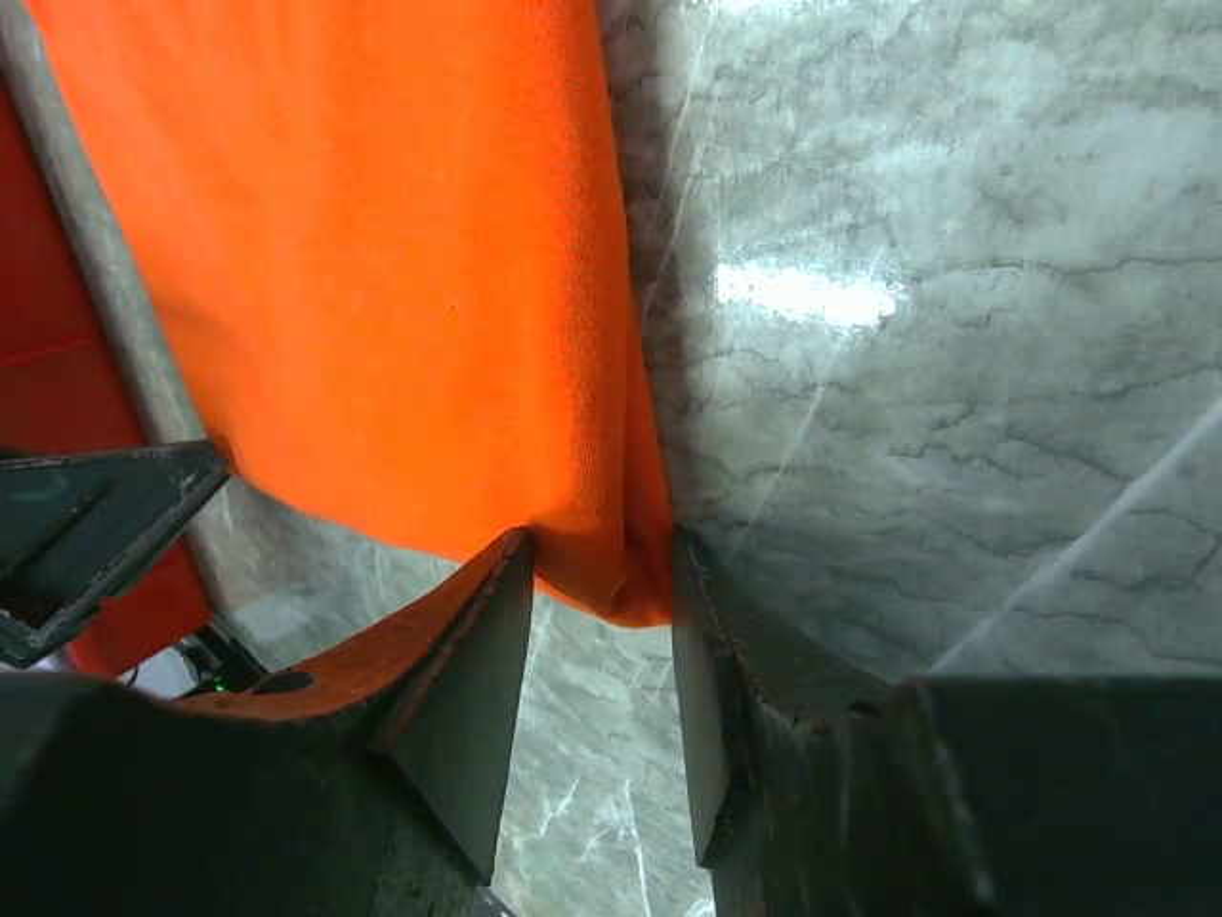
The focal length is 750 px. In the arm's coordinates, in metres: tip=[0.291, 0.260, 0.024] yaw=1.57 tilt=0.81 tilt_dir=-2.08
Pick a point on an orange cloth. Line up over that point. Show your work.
Orange cloth: pixel (367, 201)
Spot straight below the gripper: (599, 547)
Gap right in the image ≈ -0.068 m
Gap up in the image ≈ 0.058 m
Image right, in the arm's axes = (cos(yaw), sin(yaw)) = (cos(1.57), sin(1.57)) = (0.001, 1.000)
Image up, in the arm's axes = (-sin(yaw), cos(yaw)) = (-1.000, 0.001)
Move = gap right × image right + gap up × image up = -0.068 × (0.001, 1.000) + 0.058 × (-1.000, 0.001) = (-0.058, -0.068) m
Goal = tip + move = (0.291, 0.260) + (-0.058, -0.068) = (0.233, 0.192) m
Distance to move = √((-0.058)² + (-0.068)²) = 0.089 m
Lined up before moving (within 0.02 m)? 0.089 ≥ 0.02, so no
